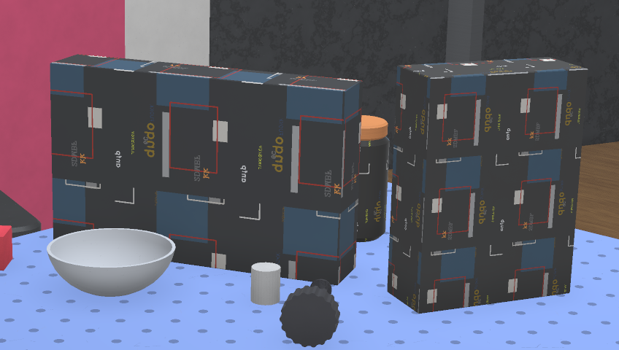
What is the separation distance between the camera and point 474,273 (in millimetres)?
1246

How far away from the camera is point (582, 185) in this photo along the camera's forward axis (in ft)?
14.097

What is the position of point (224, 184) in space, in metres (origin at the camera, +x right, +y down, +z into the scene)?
(-0.080, 0.009, 1.312)

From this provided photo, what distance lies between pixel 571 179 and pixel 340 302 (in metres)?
0.238

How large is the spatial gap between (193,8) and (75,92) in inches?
100.25

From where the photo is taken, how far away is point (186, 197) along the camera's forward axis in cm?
132.8

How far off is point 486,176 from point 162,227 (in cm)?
32.5

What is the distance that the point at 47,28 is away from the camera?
3.130 metres

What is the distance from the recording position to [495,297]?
1262 mm

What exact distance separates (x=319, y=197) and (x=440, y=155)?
0.138m

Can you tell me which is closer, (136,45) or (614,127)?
(136,45)

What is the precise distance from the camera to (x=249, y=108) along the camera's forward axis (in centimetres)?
128.5

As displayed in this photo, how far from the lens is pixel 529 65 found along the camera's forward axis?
1249mm

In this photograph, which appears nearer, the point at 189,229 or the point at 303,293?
the point at 303,293

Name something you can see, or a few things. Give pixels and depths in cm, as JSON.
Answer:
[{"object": "bolt", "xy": [310, 314], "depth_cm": 114.1}, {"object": "bowl", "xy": [111, 254], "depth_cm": 131.6}]

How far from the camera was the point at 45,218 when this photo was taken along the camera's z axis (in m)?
3.231

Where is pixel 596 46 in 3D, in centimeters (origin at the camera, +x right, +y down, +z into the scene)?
(97.4, -43.8, 472.8)

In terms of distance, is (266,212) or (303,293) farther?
(266,212)
